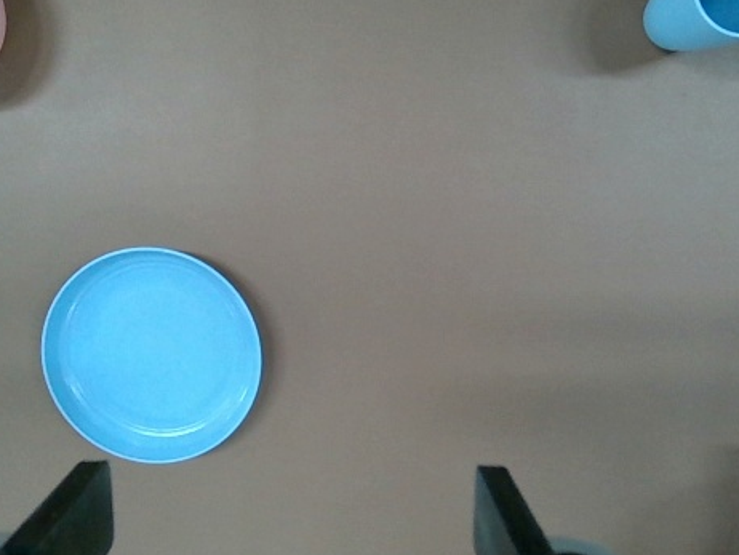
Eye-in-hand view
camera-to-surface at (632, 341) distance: 57.0cm
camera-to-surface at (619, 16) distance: 52.5cm
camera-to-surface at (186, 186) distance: 54.0cm
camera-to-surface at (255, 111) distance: 53.1cm
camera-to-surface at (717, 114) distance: 53.9cm
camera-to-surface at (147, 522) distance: 59.0cm
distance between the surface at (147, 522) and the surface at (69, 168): 34.1cm
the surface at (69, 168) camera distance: 53.6cm
